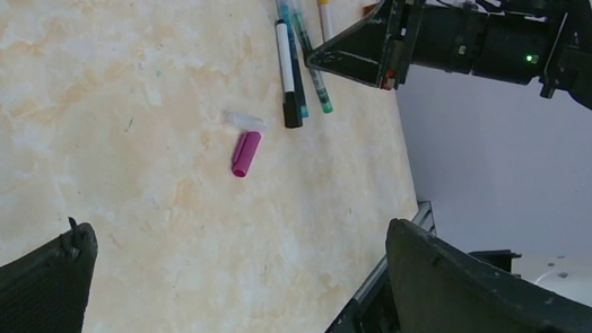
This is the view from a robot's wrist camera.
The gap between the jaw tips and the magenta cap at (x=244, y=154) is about 23.2 centimetres.
